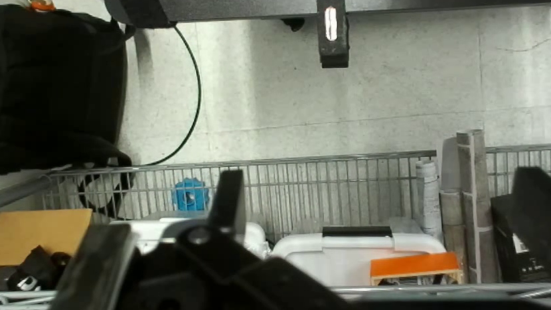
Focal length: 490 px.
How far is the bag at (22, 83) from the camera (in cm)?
83.1
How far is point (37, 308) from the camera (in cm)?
43.7
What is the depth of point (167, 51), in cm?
114.5
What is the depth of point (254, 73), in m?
1.12
